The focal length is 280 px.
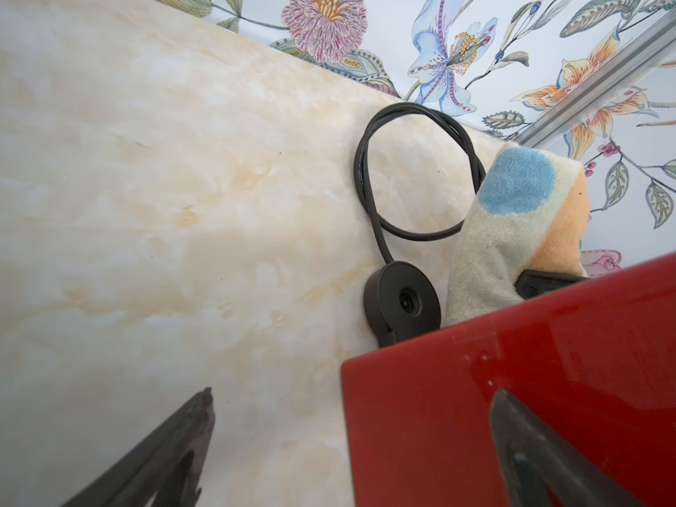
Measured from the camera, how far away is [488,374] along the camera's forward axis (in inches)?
3.83

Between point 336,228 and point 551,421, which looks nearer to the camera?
point 551,421

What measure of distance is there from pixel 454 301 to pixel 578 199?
100 millimetres

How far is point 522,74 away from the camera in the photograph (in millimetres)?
419

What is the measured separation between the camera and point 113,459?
0.117 meters

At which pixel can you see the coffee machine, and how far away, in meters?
(567, 373), 0.078 meters

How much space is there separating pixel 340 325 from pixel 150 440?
12.3 centimetres

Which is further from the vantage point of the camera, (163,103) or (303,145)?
(303,145)

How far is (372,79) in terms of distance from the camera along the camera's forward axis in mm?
371

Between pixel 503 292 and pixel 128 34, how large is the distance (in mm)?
303

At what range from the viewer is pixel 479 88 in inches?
16.64

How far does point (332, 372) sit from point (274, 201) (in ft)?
0.371

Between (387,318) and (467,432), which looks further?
(387,318)

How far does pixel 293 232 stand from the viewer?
19.9 cm

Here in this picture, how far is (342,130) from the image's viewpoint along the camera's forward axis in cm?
27.5

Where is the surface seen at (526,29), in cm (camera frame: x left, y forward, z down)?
(-24.8, 35.2, -27.5)

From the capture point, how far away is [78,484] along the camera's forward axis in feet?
0.364

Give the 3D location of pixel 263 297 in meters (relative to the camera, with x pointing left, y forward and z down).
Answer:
(0.043, 0.171, 0.024)
